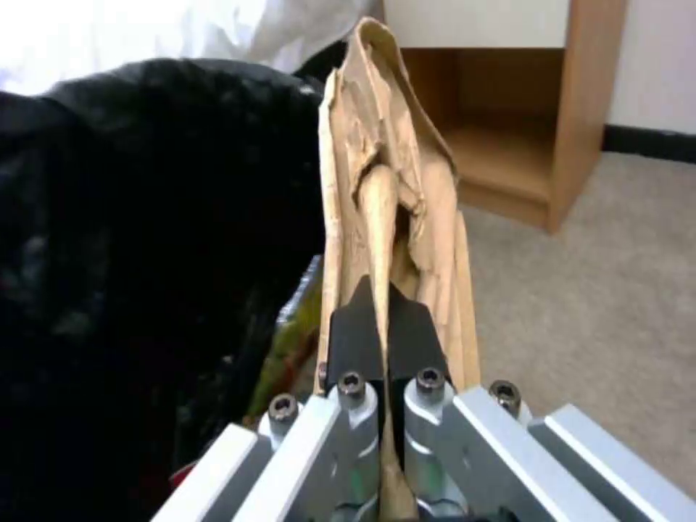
Input: Say the depth of the crumpled paper at column 385, row 181. Report lengths in inches. No need to be exact.
Output: 5 inches
Input: Where along the depth axis is the spot at column 144, row 148, counting from the camera? Report lengths in inches. No need to be exact.
Output: 9 inches
Input: Find the distance between the spot at column 653, row 59 and the camera. Report lengths in inches. No need to be exact.
Output: 30 inches
Input: How much larger is the depth of the spot at column 504, row 276 than that of the spot at column 628, row 437? Report lengths in inches. No need to be exact.
Output: 9 inches
